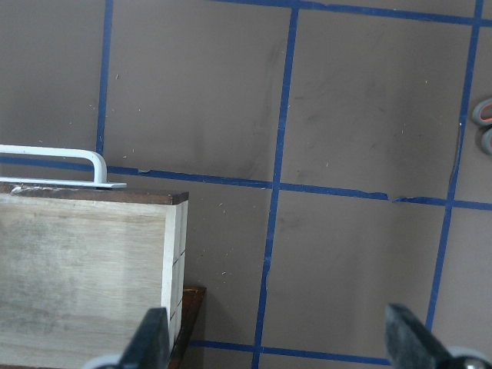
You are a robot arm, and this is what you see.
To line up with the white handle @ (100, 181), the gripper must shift left.
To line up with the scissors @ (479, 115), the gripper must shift right.
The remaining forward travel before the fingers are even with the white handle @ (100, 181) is 178 mm.
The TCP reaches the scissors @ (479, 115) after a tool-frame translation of 289 mm right, 117 mm up and 323 mm forward.
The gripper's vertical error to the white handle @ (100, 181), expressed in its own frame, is 44 mm up.
